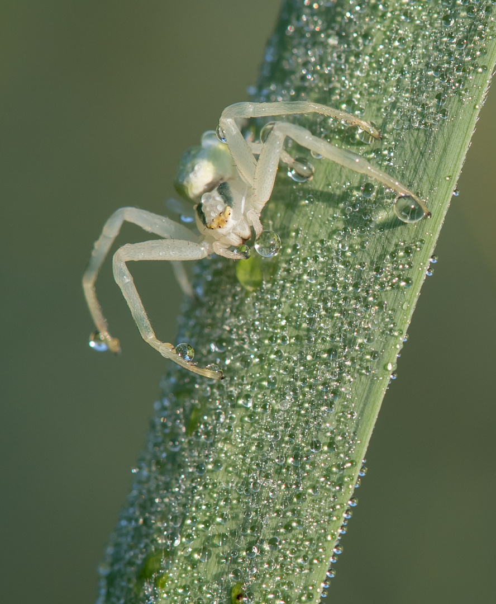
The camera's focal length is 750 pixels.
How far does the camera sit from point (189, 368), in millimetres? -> 22
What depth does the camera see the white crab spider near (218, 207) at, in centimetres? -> 2.7
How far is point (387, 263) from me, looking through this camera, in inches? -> 0.8
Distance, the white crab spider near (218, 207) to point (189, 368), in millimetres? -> 7
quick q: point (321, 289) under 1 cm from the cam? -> Nope.
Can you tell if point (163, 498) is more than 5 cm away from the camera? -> Nope.
